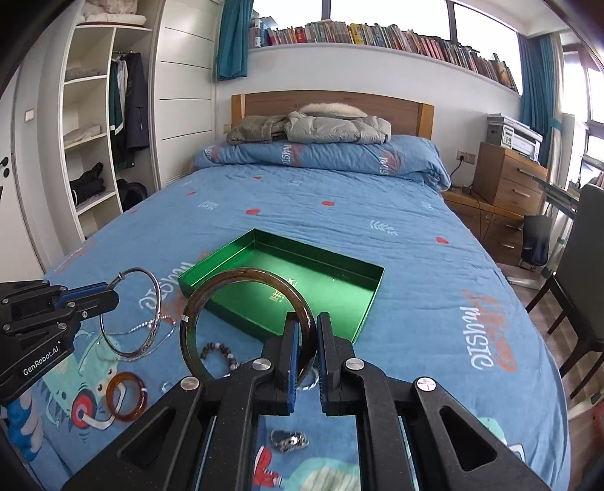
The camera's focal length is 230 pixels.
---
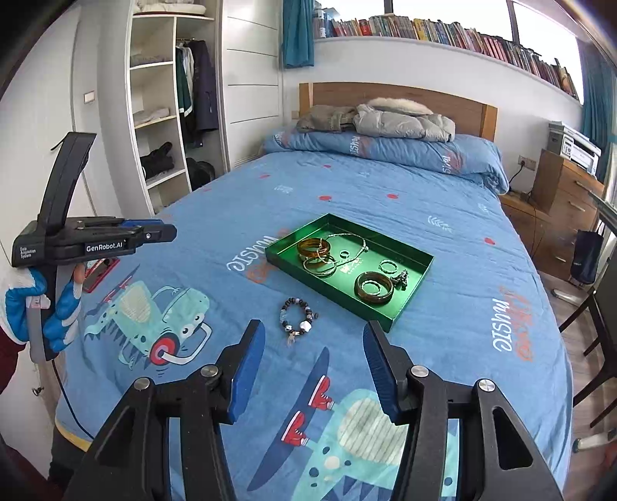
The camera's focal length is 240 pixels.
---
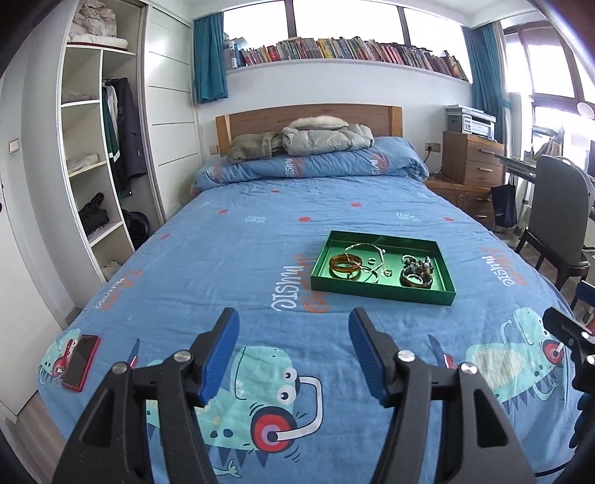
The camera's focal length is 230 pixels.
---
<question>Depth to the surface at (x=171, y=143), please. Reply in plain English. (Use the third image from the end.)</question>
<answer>1.30 metres from the camera.</answer>
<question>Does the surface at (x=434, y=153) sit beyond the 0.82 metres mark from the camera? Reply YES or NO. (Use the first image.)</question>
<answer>YES</answer>
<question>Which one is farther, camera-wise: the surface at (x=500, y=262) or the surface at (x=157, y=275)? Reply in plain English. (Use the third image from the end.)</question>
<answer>The surface at (x=500, y=262) sits farther back.</answer>
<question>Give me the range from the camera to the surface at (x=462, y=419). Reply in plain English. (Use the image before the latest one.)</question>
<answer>I'd estimate 0.06 metres.</answer>
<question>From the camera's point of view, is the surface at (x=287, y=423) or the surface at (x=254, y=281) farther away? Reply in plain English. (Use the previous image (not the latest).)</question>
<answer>It's the surface at (x=254, y=281).</answer>
